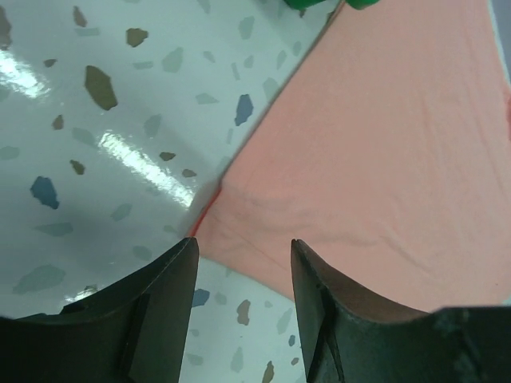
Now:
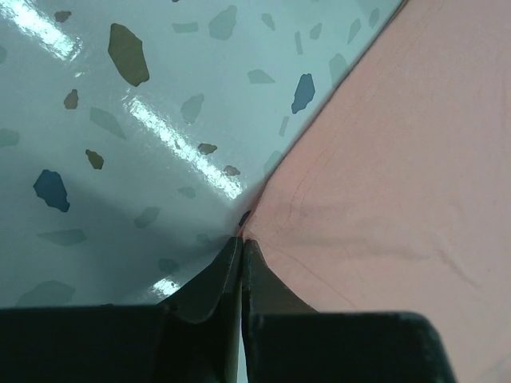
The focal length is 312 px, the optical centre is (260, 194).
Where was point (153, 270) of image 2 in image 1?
[128, 255]
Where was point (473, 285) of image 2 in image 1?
[423, 269]
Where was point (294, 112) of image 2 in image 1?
[237, 125]
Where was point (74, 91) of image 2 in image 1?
[60, 116]
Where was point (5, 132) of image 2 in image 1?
[8, 149]
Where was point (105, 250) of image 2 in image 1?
[88, 239]
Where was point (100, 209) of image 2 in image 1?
[83, 206]
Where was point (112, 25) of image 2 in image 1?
[87, 66]
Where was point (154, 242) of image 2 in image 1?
[128, 233]
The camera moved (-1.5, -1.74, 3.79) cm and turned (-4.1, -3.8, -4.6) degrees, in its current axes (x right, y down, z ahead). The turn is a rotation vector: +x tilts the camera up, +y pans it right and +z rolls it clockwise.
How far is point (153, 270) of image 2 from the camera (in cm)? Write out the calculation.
Same point in image 1: (128, 255)
Lens distortion: small
Corrected for the turn = (128, 255) rotated by (4.1, 3.8, 4.6) degrees = (150, 221)
Shift in y = 221 - 270 = -49 px
Pixels from centre = 221 - 194 = 27 px
Depth = (focal length · move down - pixels from centre · move ahead) / shift = (312 · (-1.74) - 27 · 3.79) / (-49) = (-542.88 - 102.33) / (-49) = -645.21 / (-49) = 13.2 cm
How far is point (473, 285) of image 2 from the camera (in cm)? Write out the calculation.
Same point in image 1: (423, 269)
Lens distortion: small
Corrected for the turn = (423, 269) rotated by (4.1, 3.8, 4.6) degrees = (441, 262)
Shift in x = 441 - 473 = -32 px
Pixels from centre = 441 - 260 = 181 px
Depth = (focal length · move right - pixels from centre · move ahead) / shift = (312 · (-1.5) - 181 · 3.79) / (-32) = (-468 - 685.99) / (-32) = -1153.99 / (-32) = 36.1 cm
